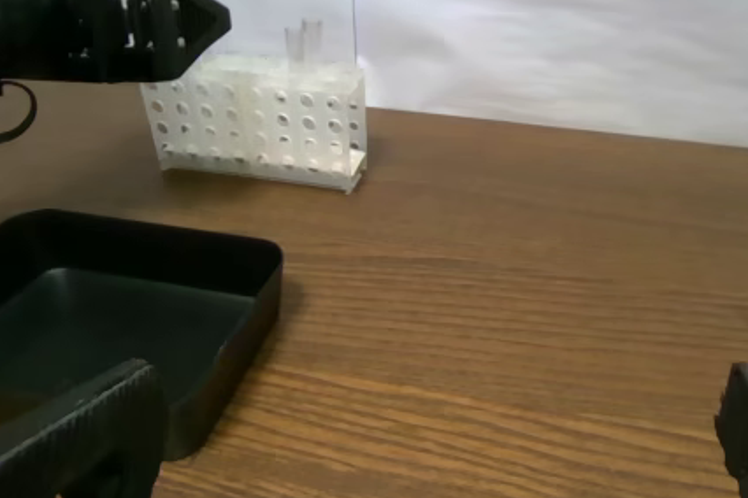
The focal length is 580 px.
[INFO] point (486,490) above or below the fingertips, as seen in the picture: below
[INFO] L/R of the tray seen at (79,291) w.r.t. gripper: left
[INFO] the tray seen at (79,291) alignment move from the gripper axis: left: 9 inches and down: 6 inches
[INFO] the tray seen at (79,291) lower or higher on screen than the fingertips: higher
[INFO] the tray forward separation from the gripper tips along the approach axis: 9 inches
